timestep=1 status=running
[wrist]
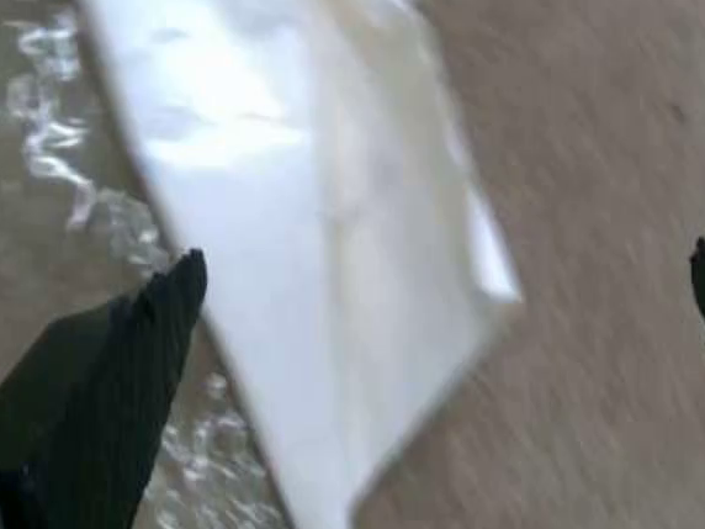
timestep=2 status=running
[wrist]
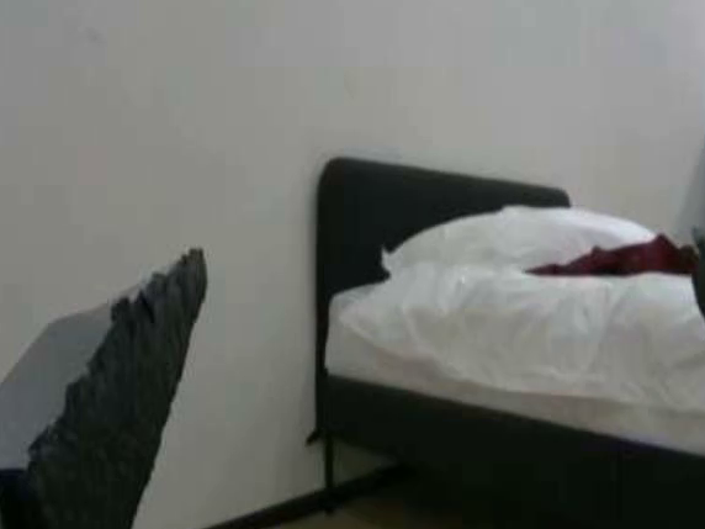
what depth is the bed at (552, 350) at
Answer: 45.8 inches.
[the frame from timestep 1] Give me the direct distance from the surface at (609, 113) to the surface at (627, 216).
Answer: 1.5 inches.
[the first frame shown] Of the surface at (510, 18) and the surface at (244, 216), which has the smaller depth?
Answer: The surface at (244, 216).
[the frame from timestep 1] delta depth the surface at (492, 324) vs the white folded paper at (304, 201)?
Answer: 1.5 inches.
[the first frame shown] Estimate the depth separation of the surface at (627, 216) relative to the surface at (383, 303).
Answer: 2.3 inches.
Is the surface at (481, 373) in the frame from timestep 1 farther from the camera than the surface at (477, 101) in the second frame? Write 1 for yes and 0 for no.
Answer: 0
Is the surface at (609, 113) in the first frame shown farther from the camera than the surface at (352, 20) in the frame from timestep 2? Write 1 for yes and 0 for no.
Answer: 0
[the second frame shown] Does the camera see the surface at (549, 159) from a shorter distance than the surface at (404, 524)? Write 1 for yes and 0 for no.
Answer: 0
